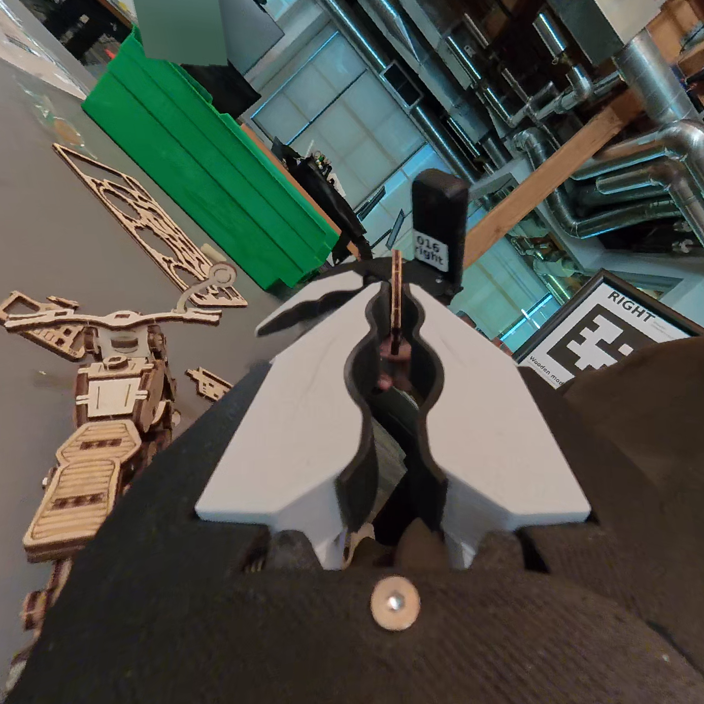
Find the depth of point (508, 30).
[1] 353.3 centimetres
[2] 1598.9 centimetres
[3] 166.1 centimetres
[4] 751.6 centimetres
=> 1
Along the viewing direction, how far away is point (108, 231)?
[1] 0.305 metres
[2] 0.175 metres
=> 1
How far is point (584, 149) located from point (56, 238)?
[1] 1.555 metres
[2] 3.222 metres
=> 2
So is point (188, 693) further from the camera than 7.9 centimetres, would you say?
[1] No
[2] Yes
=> 1
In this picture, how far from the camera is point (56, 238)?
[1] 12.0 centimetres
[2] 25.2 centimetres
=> 2
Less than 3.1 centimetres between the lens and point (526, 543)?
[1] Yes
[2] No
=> 2
